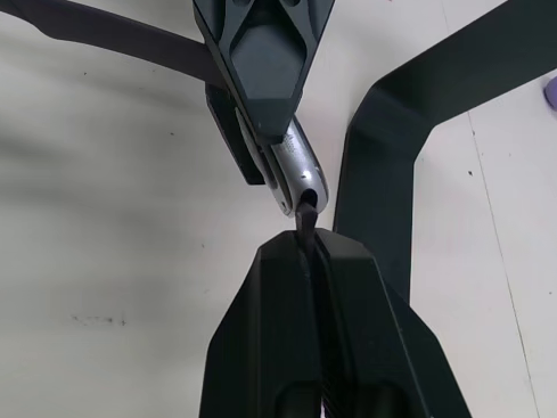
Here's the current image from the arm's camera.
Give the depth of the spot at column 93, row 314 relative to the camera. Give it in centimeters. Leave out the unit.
16.8
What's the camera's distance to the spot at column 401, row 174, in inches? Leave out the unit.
11.3
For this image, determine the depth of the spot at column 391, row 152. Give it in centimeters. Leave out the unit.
28.5
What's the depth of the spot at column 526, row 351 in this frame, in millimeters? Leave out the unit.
326
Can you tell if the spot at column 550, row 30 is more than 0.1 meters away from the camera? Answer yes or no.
yes
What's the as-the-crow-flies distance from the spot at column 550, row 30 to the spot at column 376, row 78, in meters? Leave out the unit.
0.115
